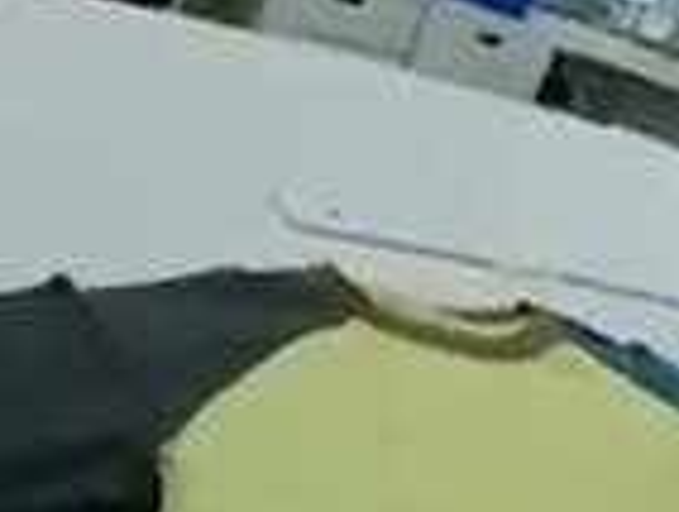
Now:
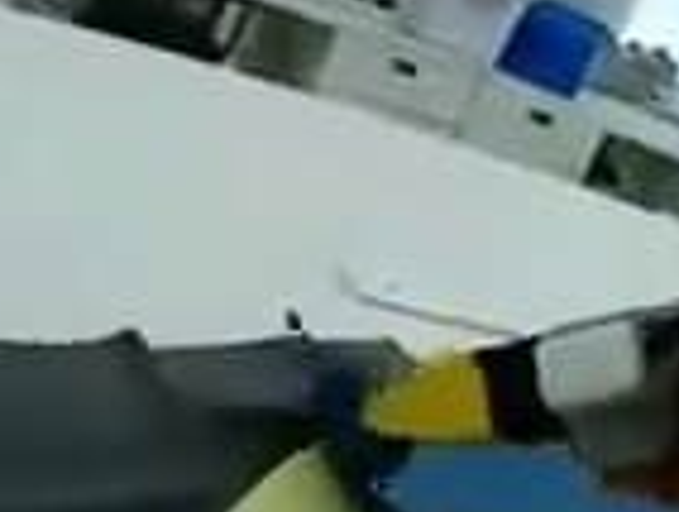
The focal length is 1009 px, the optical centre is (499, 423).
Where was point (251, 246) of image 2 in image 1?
[188, 181]
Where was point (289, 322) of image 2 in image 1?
[225, 262]
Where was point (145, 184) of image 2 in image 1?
[80, 129]
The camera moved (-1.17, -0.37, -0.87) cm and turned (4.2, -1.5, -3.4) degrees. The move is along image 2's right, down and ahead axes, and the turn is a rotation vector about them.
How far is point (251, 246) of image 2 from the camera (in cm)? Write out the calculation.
In image 1: (188, 181)
Lens distortion: too large to triangulate
Depth by eye ≈ 56.9 cm
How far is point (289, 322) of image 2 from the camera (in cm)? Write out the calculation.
In image 1: (225, 262)
Lens distortion: too large to triangulate
Depth by eye ≈ 48.9 cm
